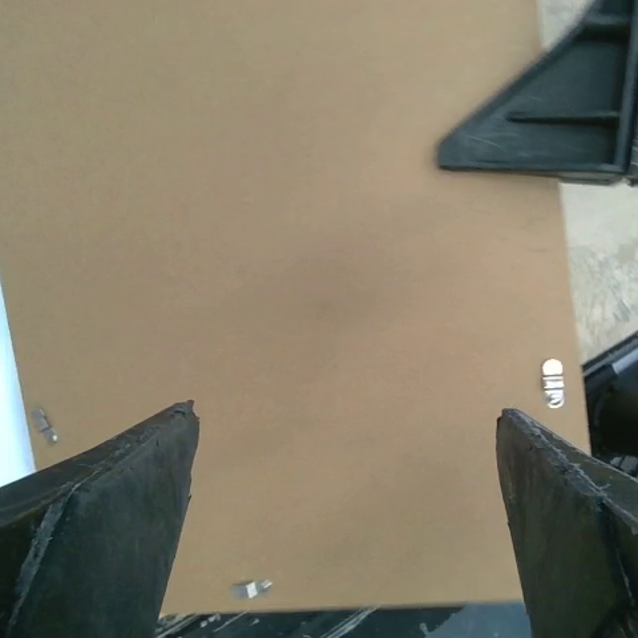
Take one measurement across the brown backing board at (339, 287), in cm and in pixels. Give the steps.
Actual size ~ 29.3 cm
Edges: (11, 324), (565, 262)
Apparent size = sqrt((565 - 11)**2 + (324 - 262)**2) = 557 px
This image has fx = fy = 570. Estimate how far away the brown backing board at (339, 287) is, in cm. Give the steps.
Depth = focal length * actual size / apparent size = 570 * 29.3 / 557 = 30.0 cm
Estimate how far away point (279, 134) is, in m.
0.276
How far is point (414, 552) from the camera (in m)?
0.278
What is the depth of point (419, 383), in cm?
27.3
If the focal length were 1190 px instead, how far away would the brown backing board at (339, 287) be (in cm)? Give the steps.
Depth = focal length * actual size / apparent size = 1190 * 29.3 / 557 = 62.6 cm
